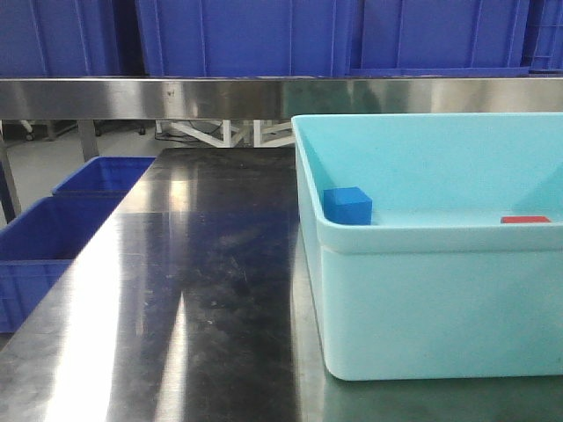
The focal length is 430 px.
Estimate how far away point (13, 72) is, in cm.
67.7
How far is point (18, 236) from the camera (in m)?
0.960
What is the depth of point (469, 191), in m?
0.442
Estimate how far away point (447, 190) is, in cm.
44.1
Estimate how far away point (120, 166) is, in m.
1.442
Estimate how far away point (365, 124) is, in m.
0.416
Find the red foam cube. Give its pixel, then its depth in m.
(509, 219), 0.441 m
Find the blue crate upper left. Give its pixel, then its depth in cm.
(39, 38), 65.8 cm
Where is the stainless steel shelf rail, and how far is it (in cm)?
(115, 98), 63.9 cm
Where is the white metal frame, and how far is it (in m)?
(224, 133), 2.885 m
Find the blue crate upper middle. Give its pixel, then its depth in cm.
(180, 39), 68.1 cm
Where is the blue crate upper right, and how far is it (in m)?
(389, 38), 0.785 m
